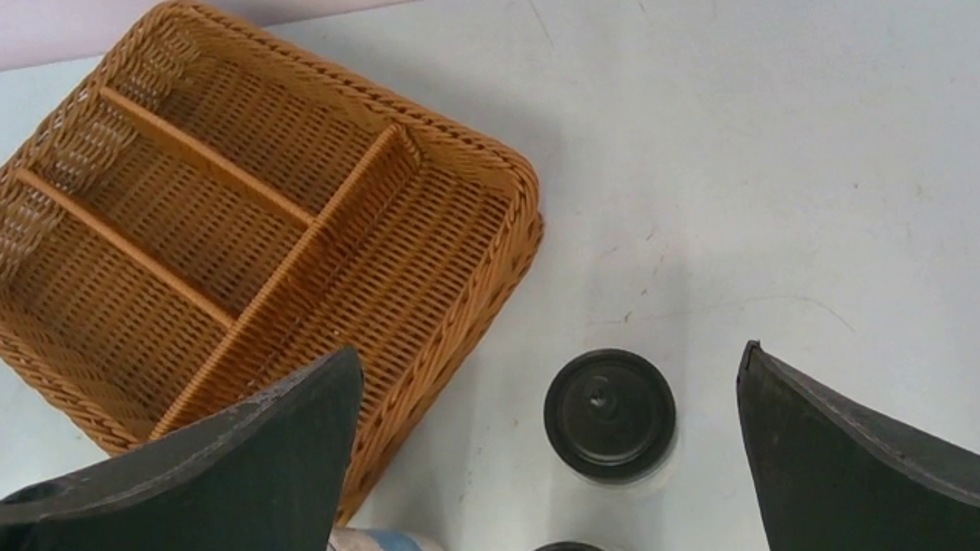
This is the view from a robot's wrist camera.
### How far across, left or right, is the brown wicker divided tray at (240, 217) from the jaws? Round it.
24 centimeters left

### How far forward until the jaws are level with the brown wicker divided tray? Round it.
29 centimeters

